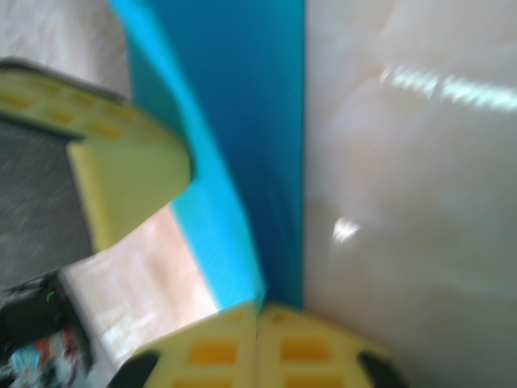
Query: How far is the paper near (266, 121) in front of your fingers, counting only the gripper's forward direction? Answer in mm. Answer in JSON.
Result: {"result_mm": 11}
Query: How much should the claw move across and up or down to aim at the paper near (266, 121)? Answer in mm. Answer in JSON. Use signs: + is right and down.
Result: {"right_mm": 1, "down_mm": -55}
